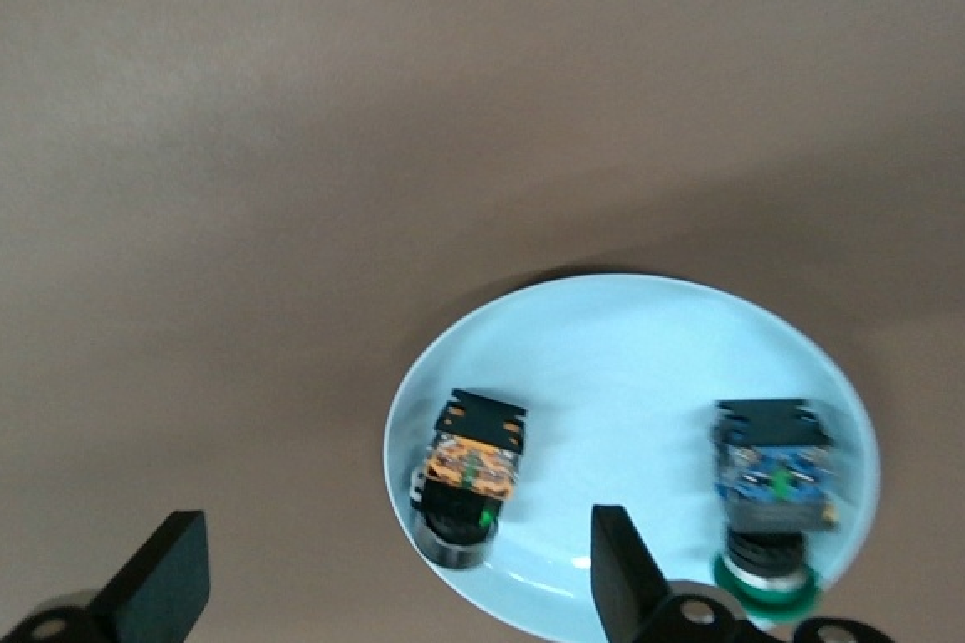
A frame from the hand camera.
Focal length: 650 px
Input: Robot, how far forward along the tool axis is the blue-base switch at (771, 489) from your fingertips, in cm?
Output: approx. 6.0 centimeters
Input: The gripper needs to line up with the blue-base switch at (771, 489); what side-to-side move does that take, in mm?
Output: 125 millimeters right
